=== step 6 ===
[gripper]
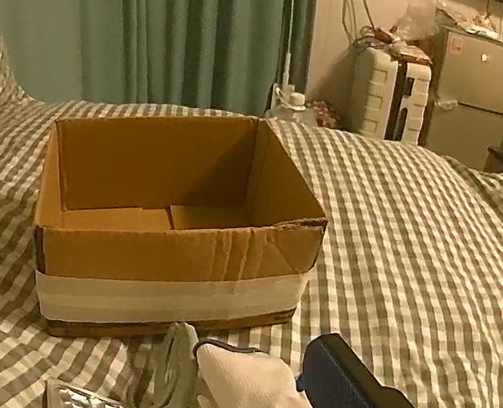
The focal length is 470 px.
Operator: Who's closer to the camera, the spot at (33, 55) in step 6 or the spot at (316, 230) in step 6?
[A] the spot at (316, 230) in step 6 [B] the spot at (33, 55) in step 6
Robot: [A] the spot at (316, 230) in step 6
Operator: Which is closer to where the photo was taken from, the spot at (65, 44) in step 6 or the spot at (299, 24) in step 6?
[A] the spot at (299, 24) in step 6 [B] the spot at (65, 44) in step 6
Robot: [B] the spot at (65, 44) in step 6
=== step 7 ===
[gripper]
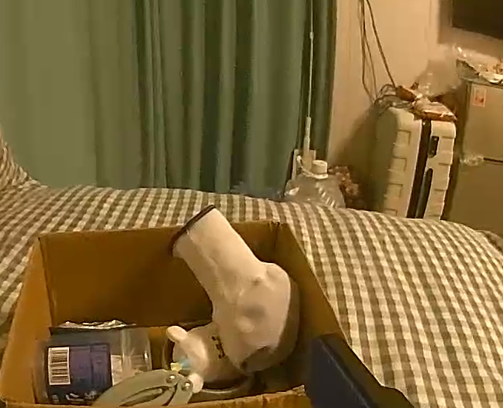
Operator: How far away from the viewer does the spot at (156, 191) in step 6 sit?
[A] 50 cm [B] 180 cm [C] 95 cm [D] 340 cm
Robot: [A] 50 cm
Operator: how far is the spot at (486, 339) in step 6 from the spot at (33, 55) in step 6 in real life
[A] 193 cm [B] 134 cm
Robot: [B] 134 cm
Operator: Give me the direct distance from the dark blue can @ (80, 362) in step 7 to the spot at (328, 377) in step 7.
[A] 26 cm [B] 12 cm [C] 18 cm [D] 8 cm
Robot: [A] 26 cm
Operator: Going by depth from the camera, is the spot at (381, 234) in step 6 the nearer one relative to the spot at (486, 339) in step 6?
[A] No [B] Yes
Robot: [A] No
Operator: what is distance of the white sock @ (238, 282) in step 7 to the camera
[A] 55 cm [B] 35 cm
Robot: [B] 35 cm
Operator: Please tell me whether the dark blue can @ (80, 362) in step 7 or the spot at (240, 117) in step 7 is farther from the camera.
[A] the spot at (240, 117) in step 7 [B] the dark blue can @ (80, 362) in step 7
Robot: [A] the spot at (240, 117) in step 7
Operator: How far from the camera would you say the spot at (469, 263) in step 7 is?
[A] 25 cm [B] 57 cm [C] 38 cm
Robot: [B] 57 cm
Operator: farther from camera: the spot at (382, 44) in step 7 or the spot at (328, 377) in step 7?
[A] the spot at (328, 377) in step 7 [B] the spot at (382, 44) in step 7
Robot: [B] the spot at (382, 44) in step 7
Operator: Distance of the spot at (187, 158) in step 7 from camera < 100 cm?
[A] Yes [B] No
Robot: [B] No
